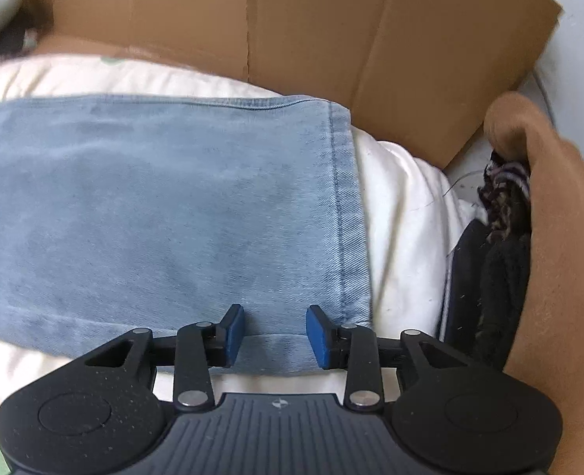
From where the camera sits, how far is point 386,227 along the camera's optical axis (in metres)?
0.20

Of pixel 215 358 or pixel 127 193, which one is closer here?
pixel 215 358

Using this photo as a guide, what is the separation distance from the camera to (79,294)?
14.5cm

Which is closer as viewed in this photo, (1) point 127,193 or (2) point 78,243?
(2) point 78,243

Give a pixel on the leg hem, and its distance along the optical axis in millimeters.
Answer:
(346, 213), 198 millimeters

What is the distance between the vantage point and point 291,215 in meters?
0.20

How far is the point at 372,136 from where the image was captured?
254mm

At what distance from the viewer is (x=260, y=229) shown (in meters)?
0.19

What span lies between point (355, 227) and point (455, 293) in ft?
0.27

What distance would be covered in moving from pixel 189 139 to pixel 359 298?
175 mm

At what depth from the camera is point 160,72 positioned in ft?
0.86

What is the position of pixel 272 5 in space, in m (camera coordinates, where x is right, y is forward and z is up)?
(-0.014, 0.186, 0.193)

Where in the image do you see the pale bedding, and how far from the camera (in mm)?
(402,213), 211 mm

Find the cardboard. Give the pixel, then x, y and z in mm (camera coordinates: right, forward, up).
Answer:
(323, 37), at (26, 193, 159)

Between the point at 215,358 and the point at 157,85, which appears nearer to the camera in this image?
the point at 215,358

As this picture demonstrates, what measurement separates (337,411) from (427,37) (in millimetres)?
212

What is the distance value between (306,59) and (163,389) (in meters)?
0.26

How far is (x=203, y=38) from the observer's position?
25.1 cm

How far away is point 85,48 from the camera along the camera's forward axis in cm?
30.5

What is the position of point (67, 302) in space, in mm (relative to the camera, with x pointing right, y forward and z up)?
(-140, 140, -40)
